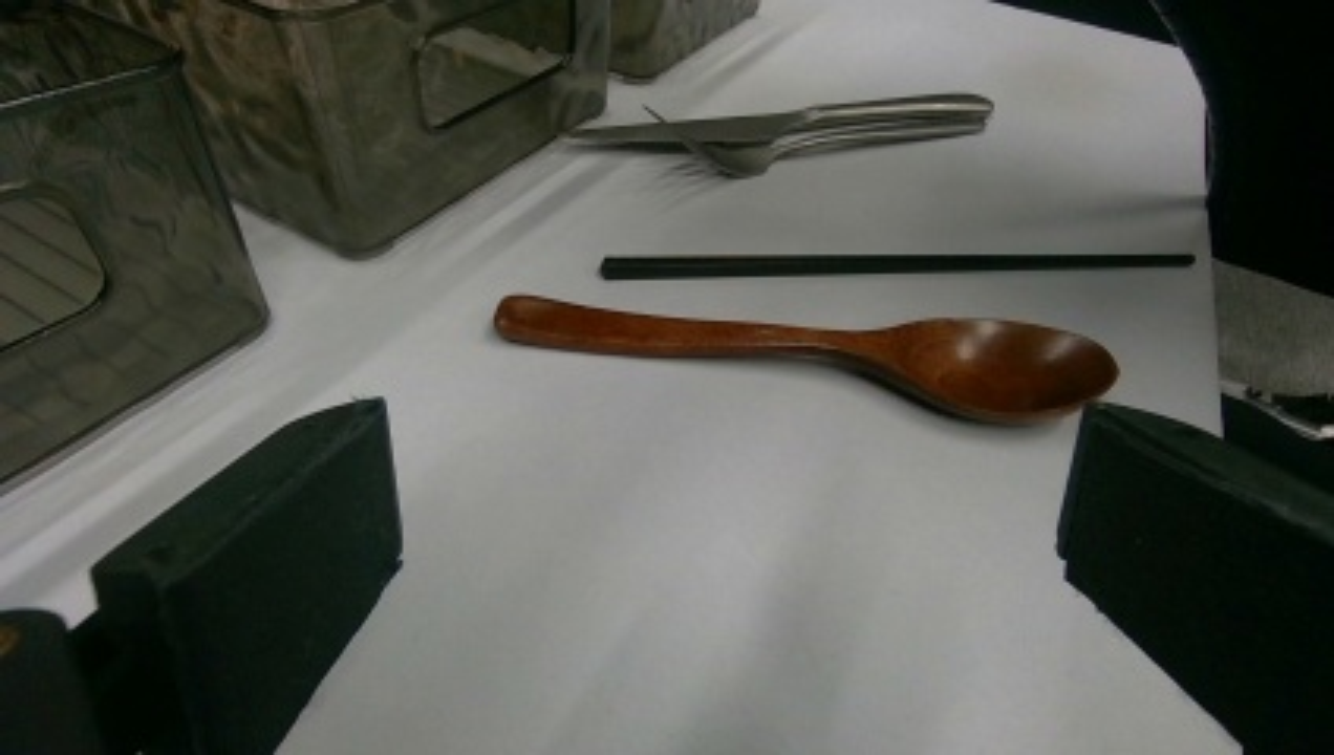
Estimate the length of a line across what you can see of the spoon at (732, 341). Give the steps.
Physical size ≈ 18.3 cm
Edges: (495, 315), (1108, 383)
Size in the image = √((1108 − 495)² + (383 − 315)²) = 617 px
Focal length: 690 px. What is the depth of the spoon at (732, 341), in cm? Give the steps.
Distance from the camera = focal length × physical size ÷ size in the image = 690 × 18.3 ÷ 617 = 20.5 cm
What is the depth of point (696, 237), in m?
0.26
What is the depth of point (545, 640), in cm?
14.9
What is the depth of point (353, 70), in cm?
19.1
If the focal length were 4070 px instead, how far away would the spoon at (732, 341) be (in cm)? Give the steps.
Distance from the camera = focal length × physical size ÷ size in the image = 4070 × 18.3 ÷ 617 = 120.7 cm
